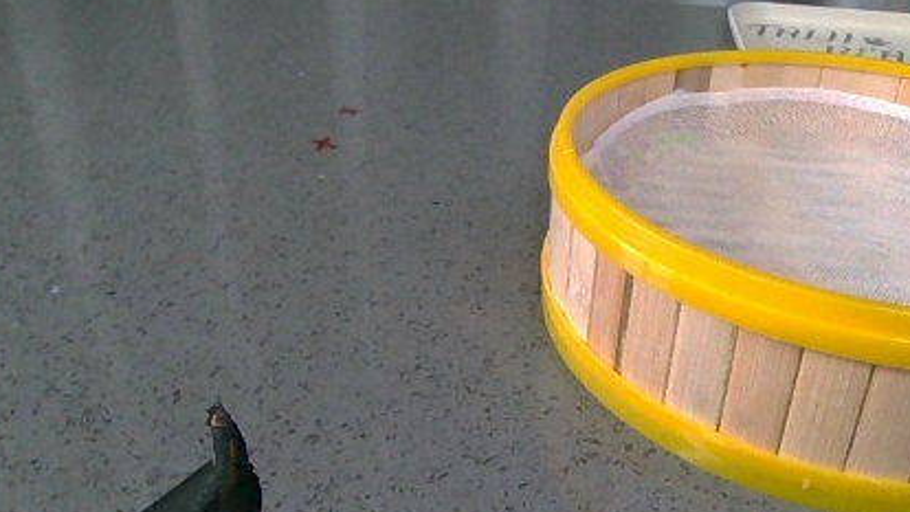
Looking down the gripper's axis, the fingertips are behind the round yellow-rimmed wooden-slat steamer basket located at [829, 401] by 105 mm.
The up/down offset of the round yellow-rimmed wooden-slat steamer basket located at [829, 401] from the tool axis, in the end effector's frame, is 68 mm down.
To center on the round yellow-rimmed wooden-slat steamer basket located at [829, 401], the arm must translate right.
